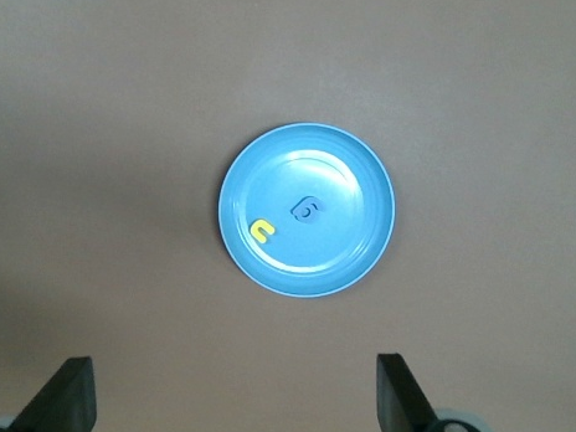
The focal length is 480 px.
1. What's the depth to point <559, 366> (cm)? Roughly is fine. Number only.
62
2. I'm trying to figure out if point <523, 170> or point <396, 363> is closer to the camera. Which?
point <396, 363>
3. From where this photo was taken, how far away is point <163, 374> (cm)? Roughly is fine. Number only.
59
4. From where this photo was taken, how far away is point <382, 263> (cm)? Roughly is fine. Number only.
58
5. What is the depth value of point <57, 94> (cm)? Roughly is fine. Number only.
52
